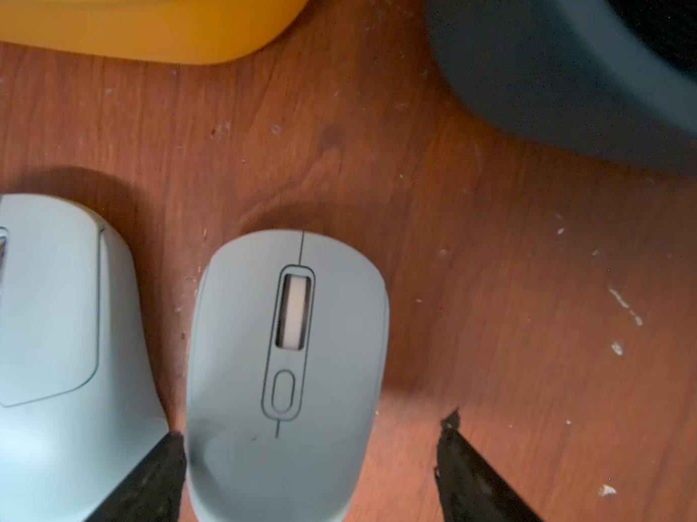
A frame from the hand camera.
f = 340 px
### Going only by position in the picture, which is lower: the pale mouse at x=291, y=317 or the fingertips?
the fingertips

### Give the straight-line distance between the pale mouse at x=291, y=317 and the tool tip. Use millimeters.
37 mm

